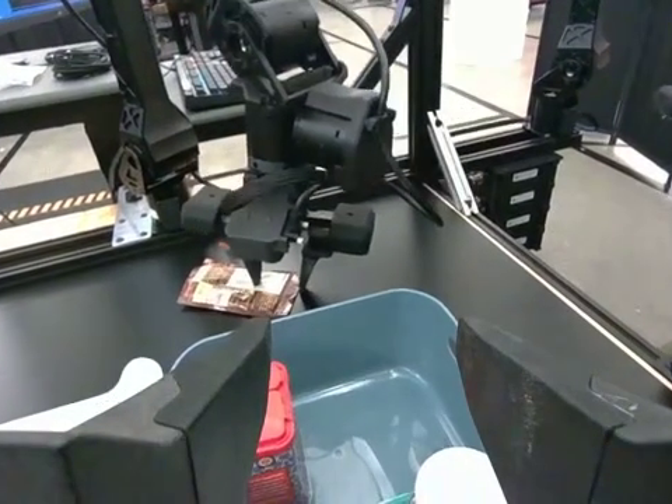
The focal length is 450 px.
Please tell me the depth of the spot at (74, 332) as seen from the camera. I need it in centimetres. About 47.1 centimetres
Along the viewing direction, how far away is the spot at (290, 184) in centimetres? About 39.9 centimetres
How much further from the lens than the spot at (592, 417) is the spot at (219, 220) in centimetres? About 37.7 centimetres
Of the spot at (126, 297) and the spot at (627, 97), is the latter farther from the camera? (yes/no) Yes
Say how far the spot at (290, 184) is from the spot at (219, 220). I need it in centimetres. About 8.8 centimetres
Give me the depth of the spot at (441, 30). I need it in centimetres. About 57.2 centimetres
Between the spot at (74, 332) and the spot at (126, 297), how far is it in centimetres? About 6.5 centimetres
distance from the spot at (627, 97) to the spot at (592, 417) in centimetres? About 302.6 centimetres
